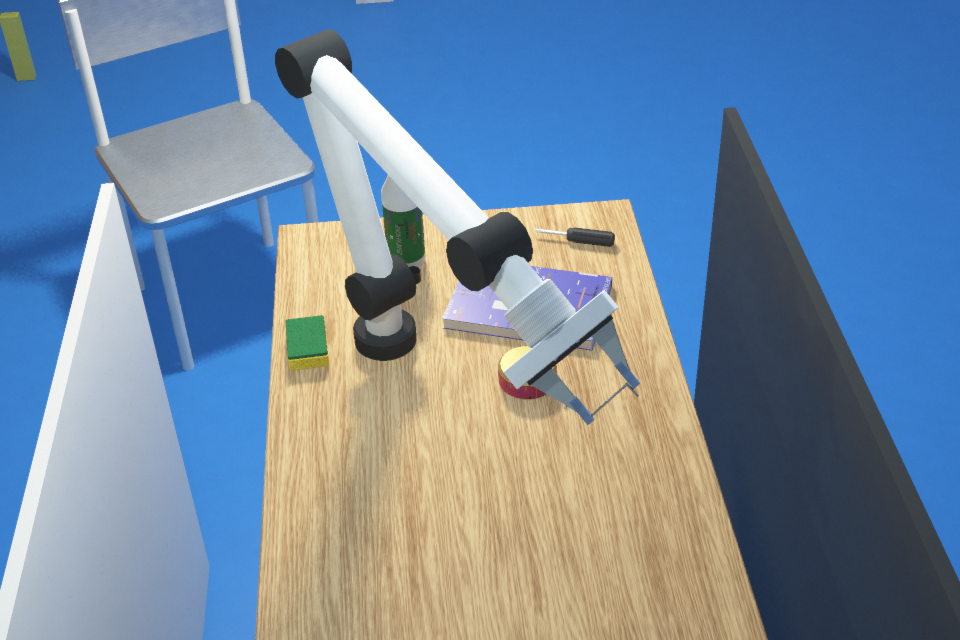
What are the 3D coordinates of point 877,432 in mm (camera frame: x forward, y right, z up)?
(1568, 480, -136)

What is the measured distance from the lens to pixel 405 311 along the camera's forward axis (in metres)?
1.975

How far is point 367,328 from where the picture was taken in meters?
1.939

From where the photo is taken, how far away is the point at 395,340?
6.309ft

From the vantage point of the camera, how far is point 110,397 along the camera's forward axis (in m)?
2.014

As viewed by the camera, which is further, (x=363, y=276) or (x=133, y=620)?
(x=133, y=620)

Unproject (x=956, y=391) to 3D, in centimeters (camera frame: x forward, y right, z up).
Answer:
(312.2, 114.6, -17.2)

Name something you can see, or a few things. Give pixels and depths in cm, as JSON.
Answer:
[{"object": "bottle", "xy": [402, 224], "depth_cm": 205.2}]

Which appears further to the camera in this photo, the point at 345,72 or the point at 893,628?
the point at 345,72

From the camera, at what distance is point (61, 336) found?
133.23 inches

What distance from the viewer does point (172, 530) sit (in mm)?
2411

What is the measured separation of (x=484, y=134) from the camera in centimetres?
409.4

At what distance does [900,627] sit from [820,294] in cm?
47.0

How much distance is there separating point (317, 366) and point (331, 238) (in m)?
0.330

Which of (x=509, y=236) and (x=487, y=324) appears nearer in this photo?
(x=509, y=236)

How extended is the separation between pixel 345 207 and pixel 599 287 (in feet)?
1.446

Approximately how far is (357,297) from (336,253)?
0.920ft

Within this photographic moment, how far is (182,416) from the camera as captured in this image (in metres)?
3.136
